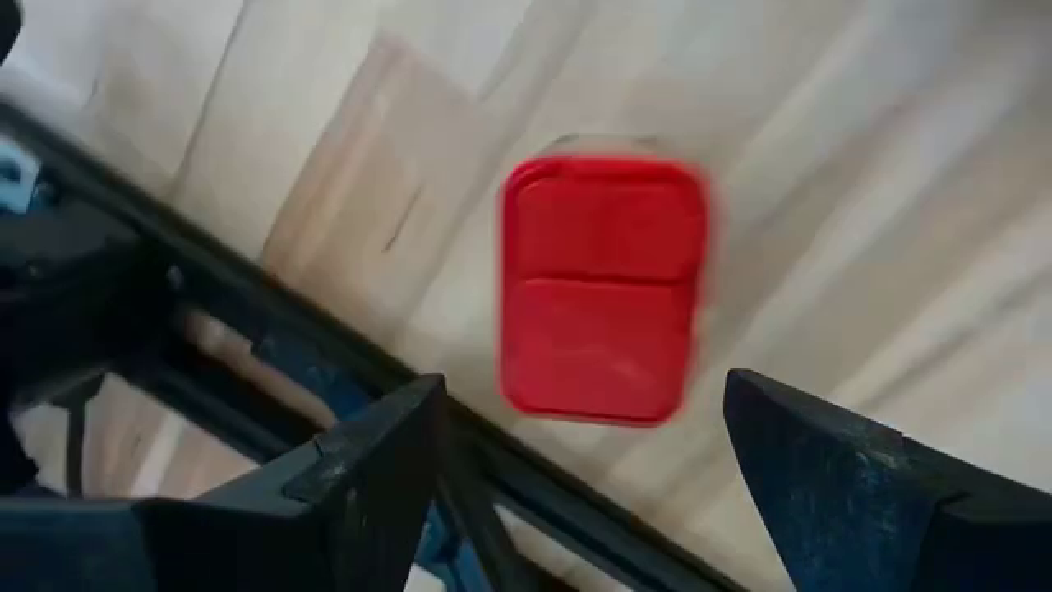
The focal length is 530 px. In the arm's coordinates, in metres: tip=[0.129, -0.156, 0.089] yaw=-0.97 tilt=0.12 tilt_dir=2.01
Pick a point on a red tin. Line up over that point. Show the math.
Red tin: pixel (600, 288)
Going straight down, the gripper lands at: (582, 341)
Gap right in the image ≈ 0.004 m
Gap up in the image ≈ 0.014 m
Image right, in the arm's axes = (cos(yaw), sin(yaw)) = (cos(-0.97), sin(-0.97)) = (0.565, -0.825)
Image up, in the arm's axes = (-sin(yaw), cos(yaw)) = (0.825, 0.565)
Move = gap right × image right + gap up × image up = 0.004 × (0.565, -0.825) + 0.014 × (0.825, 0.565) = (0.014, 0.005) m
Target = tip + move = (0.129, -0.156) + (0.014, 0.005) = (0.143, -0.151) m
Length of the move = √(0.014² + 0.005²) = 0.015 m
Already lined up (within 0.02 m)? 0.015 < 0.02, so yes
